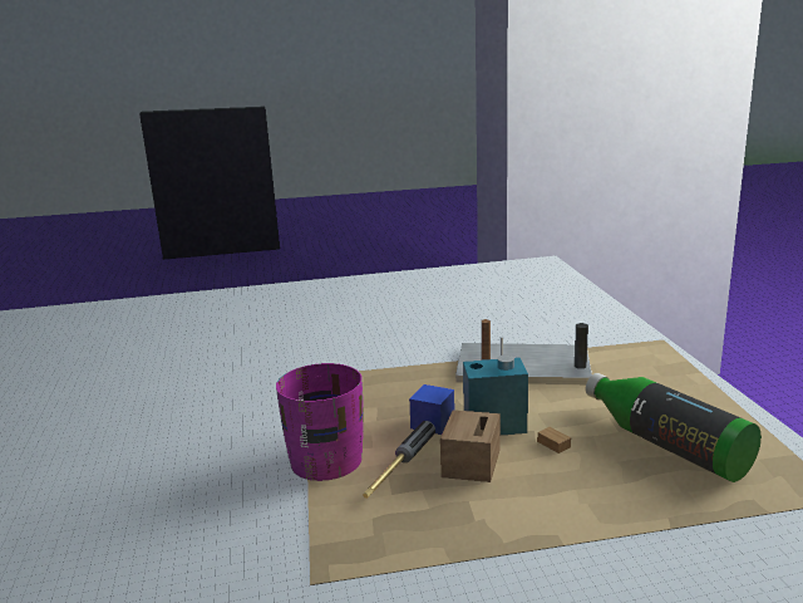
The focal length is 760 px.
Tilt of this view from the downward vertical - 70 deg
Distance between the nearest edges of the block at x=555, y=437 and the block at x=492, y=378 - 21 mm
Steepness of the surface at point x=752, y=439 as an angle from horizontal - 90 deg
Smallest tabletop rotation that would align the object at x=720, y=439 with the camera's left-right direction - 55 deg
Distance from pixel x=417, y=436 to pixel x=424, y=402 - 47 mm
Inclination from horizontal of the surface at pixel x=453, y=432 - 0 deg
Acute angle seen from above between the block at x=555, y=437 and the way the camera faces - 35 deg
